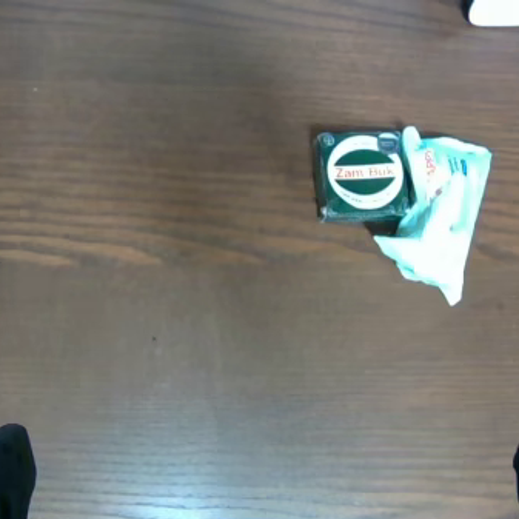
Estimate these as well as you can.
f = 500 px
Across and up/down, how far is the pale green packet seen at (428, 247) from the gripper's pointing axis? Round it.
Shift 11cm right and 6cm down.
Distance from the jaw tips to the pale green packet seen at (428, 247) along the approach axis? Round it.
25cm or so.
